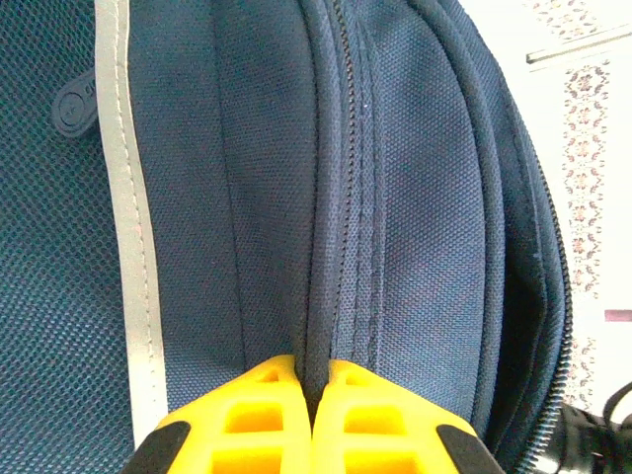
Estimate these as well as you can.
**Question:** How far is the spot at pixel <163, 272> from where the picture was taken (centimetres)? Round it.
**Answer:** 11 cm

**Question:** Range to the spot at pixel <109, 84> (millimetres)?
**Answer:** 111 mm

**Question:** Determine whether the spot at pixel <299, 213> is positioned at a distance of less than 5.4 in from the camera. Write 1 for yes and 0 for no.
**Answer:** 1

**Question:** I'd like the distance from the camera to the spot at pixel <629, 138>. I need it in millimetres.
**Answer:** 663 mm

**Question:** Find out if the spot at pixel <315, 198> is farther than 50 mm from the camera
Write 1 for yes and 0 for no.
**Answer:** 1

